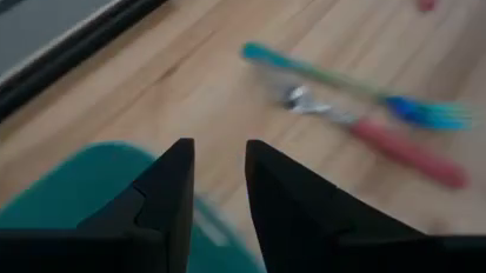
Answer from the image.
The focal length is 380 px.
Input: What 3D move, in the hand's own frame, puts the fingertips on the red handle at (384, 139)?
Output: Right by 148 millimetres, down by 87 millimetres, forward by 186 millimetres
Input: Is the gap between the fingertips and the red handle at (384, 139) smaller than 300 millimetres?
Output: Yes
